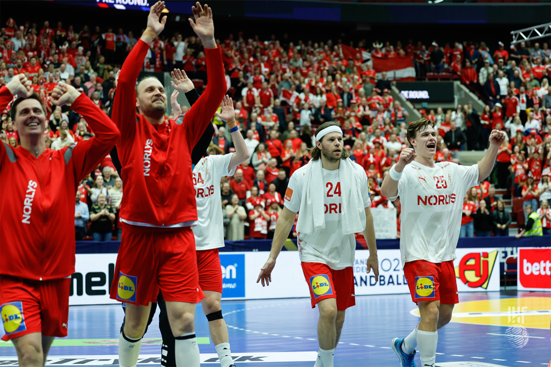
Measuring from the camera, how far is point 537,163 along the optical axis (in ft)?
68.3

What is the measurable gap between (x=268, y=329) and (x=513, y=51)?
24.5 m

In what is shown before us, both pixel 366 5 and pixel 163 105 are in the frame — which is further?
pixel 366 5

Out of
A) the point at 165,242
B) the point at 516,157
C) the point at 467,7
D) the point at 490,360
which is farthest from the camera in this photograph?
the point at 467,7

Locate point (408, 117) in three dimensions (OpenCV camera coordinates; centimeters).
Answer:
(568, -282, 2667)

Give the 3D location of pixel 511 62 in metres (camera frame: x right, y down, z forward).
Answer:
(10.41, -5.32, 27.47)

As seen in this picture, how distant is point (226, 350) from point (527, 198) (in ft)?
51.0

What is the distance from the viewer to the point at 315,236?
644 centimetres

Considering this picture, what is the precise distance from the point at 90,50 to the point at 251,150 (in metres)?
8.96

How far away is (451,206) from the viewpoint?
672 centimetres

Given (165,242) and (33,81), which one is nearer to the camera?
(165,242)

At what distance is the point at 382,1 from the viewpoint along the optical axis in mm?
30844

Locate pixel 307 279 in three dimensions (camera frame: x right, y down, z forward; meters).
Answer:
(0.32, 0.97, 6.30)

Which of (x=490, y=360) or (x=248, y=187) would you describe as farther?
(x=248, y=187)

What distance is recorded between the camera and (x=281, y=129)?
2088 centimetres

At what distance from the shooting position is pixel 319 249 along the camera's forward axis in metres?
6.39

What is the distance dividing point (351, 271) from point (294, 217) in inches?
33.4

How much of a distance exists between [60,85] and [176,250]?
1.47m

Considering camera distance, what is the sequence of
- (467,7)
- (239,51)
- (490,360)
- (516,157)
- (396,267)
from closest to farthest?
(490,360), (396,267), (516,157), (239,51), (467,7)

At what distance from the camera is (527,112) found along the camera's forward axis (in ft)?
79.5

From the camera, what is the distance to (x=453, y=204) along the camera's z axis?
675cm

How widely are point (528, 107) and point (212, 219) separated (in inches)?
833

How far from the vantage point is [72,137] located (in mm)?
16500
